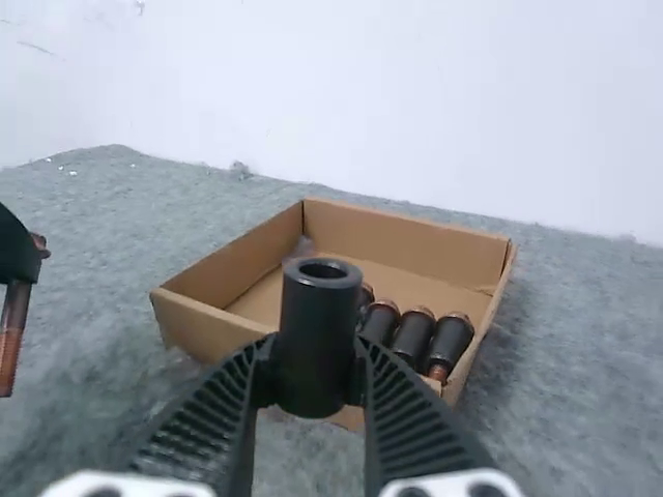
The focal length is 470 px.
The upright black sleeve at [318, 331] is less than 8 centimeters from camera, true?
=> no
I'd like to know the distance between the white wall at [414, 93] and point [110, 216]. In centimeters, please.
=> around 30.3 centimeters
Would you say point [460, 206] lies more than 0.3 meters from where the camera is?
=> yes
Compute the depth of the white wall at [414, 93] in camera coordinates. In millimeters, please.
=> around 424 millimeters
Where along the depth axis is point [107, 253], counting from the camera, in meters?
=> around 0.365 meters
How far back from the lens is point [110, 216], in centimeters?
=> around 43.6 centimeters
